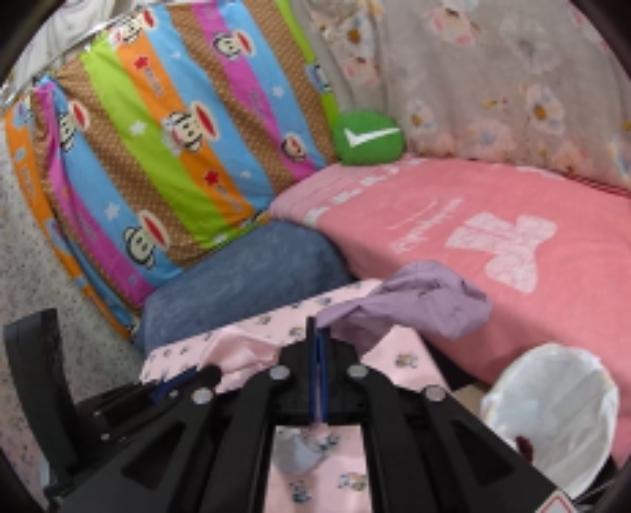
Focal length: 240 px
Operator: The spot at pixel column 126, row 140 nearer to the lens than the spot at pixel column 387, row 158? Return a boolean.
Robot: true
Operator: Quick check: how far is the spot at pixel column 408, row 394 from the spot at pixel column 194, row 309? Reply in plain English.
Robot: My estimate is 707 mm.
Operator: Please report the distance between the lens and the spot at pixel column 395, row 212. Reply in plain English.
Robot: Around 636 mm.
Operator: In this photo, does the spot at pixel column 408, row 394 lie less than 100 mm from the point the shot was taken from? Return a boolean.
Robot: true
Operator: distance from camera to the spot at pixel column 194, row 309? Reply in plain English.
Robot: The camera is 653 mm from the spot at pixel column 194, row 309.
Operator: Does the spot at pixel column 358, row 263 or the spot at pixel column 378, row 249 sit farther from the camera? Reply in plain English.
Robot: Probably the spot at pixel column 358, row 263.
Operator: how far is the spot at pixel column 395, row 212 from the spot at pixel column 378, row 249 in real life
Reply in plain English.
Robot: About 159 mm.
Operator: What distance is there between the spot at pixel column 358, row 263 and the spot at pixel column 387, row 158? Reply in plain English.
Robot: roughly 658 mm
